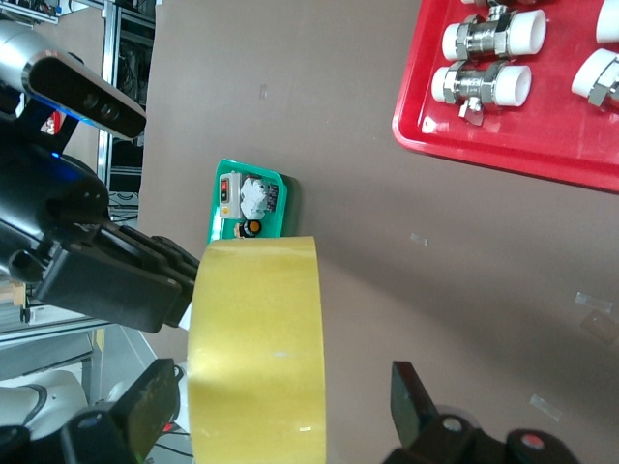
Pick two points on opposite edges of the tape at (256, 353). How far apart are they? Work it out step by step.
Actual span ≈ 5.7 cm
Opposite edges: (189, 353), (322, 350)
Apparent span = √((322 − 189)² + (353 − 350)²) = 133 px
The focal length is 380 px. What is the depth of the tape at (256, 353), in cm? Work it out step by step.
Depth = focal length × actual span ÷ apparent span = 380 × 5.7 ÷ 133 = 16.3 cm
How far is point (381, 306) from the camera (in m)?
0.580
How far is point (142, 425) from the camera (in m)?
0.120
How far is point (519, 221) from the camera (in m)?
0.430
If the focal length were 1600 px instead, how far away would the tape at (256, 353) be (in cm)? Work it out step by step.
Depth = focal length × actual span ÷ apparent span = 1600 × 5.7 ÷ 133 = 68.6 cm
